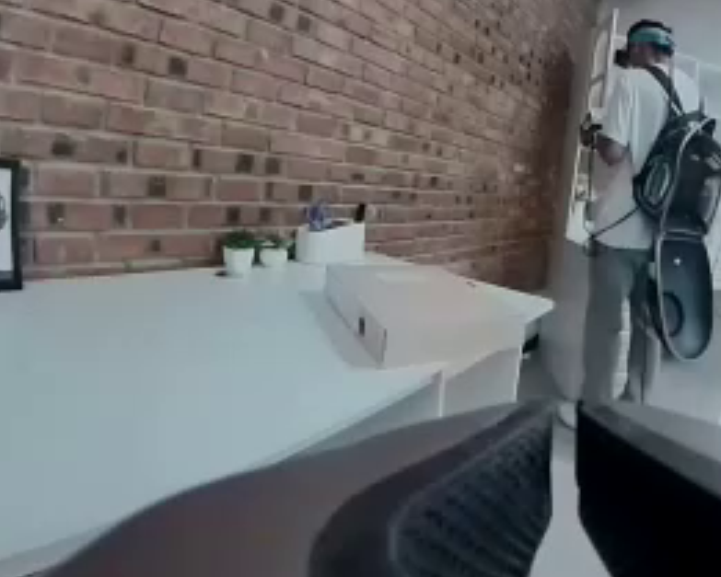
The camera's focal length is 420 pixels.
what is distance of the pale slab at column 396, row 307 to the camera
[inches] -> It's 25.5 inches away.
What's the depth of point column 540, row 349 in this frame, in inches? -> Around 96.2 inches.
Would point column 296, row 211 be more than 80 inches from the camera in this shot? -> Nope
need distance the pale slab at column 396, row 307 to point column 296, row 211
[inches] -> Somewhere around 23.3 inches.
